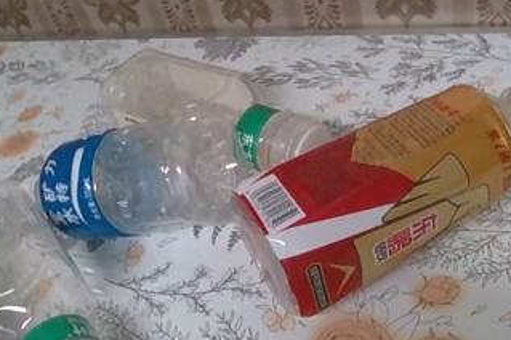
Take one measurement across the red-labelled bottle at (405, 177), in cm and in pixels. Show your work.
Physical span: about 6.6 cm
Opposite edges: (375, 121), (438, 235)
Apparent span = sqrt((438 - 375)^2 + (235 - 121)^2) = 130 px
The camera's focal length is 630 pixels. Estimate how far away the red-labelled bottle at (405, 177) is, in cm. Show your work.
Depth = focal length * physical span / apparent span = 630 * 6.6 / 130 = 32.0 cm
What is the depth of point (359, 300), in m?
0.327
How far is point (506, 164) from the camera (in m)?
0.312
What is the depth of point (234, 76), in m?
0.406
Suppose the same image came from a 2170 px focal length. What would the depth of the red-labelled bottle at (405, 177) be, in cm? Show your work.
Depth = focal length * physical span / apparent span = 2170 * 6.6 / 130 = 110.2 cm
